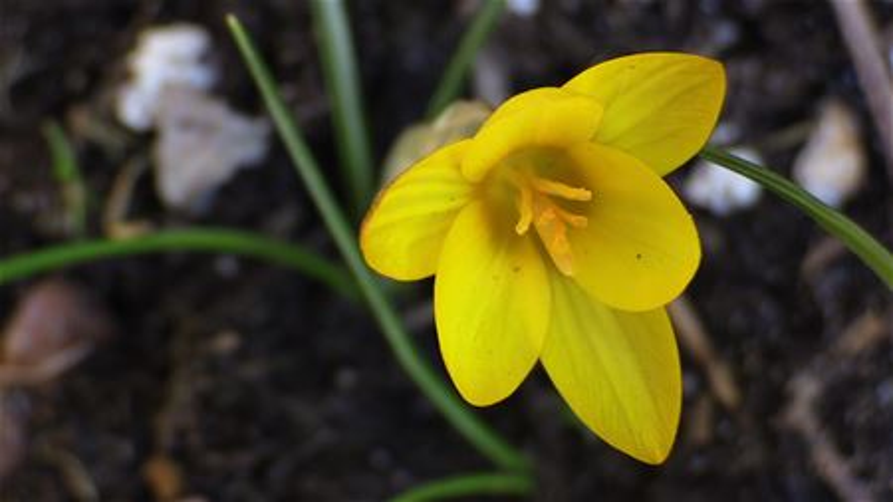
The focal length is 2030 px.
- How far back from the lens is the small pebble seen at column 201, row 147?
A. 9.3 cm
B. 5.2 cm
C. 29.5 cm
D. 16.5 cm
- C
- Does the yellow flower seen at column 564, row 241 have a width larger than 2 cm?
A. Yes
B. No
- A
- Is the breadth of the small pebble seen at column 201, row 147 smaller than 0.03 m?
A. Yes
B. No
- A
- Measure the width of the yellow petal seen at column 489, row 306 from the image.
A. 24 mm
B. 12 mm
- B
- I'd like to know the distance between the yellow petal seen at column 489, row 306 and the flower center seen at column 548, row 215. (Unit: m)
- 0.012 m
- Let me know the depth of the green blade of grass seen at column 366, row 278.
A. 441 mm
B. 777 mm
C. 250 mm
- C
